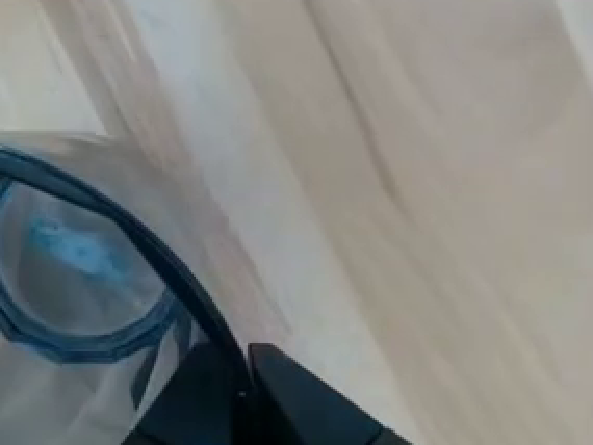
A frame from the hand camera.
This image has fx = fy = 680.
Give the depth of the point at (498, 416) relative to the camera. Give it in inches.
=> about 8.5 inches
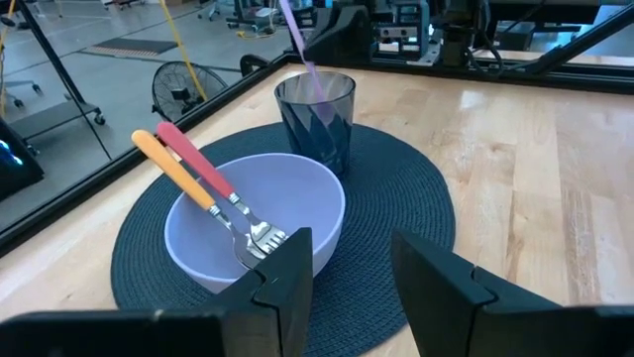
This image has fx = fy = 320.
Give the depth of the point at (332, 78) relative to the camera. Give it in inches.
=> about 14.4 inches
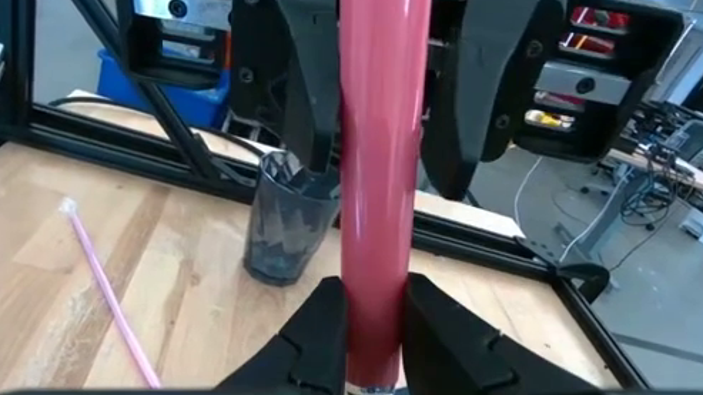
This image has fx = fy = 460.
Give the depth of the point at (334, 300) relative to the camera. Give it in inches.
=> about 3.5 inches
